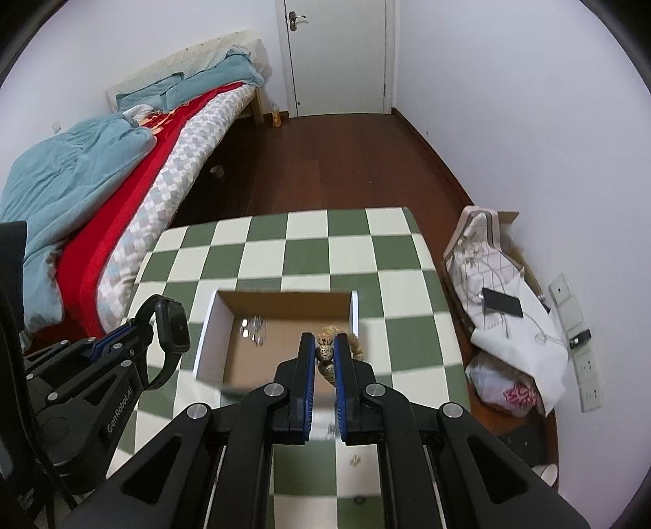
Tell me the distance between the camera and the surface at <199, 154>. A rough figure will do. Tell me briefly.
Answer:
It's 77 cm away.
How far off is the surface at <435, 222> from the surface at <407, 421>? A rough figure will do. Tell me briefly.
Answer:
Somewhere around 119 cm.
If I'm looking through this camera, how far away is the surface at <435, 222>? A rough figure will do. Tell me briefly.
Answer:
Somewhere near 110 cm.
Let me check the distance from the surface at <349, 316> to the surface at <526, 234>. A rough figure will do. Tell me briefly.
Answer:
About 82 cm, straight-line.
How far from the camera would you say the surface at <407, 421> is? A rough figure will do. Tell me briefly.
Answer:
Roughly 6 cm.
Please determine whether the surface at <452, 101> is closer to the camera than the surface at <526, 234>.
Answer:
no
